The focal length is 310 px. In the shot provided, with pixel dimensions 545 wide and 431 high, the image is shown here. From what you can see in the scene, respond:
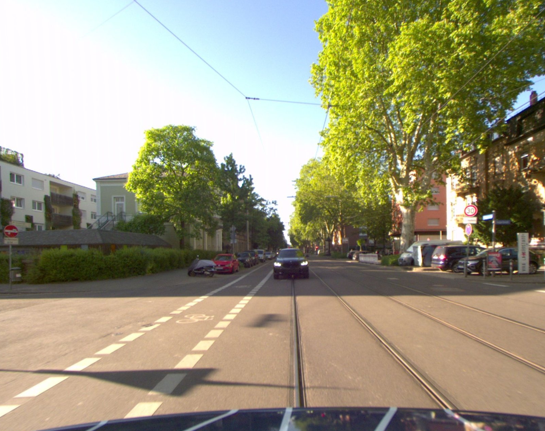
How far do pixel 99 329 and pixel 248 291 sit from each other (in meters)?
6.48

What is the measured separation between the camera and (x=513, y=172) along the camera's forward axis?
30510mm

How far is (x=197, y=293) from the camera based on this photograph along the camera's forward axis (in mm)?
12546

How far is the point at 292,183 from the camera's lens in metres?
63.3

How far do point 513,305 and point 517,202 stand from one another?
24430mm

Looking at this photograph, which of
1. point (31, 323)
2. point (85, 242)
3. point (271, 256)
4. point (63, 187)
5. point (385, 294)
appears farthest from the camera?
point (271, 256)

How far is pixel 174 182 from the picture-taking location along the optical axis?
95.2ft

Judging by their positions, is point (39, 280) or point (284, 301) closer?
point (284, 301)

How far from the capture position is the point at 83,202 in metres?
50.5

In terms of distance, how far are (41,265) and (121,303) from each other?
354 inches

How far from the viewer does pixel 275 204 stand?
72667 mm

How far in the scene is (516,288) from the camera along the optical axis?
11.7 metres

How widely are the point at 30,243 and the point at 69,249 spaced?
2.58 meters

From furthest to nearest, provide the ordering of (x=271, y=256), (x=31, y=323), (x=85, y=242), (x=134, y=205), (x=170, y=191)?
(x=271, y=256), (x=134, y=205), (x=170, y=191), (x=85, y=242), (x=31, y=323)

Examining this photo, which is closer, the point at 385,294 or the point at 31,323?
the point at 31,323

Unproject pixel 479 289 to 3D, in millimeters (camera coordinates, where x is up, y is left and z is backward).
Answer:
(-2911, -8165, -11370)

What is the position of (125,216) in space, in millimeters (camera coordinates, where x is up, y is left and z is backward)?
(-290, 16378, -36074)

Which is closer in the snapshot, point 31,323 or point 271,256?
point 31,323

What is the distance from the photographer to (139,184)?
96.0 feet

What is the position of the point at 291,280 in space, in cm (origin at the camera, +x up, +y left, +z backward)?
(-357, -113, -1658)

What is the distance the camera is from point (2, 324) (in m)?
7.96

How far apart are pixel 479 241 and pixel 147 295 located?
31.5 metres

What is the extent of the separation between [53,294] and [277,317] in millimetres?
11695
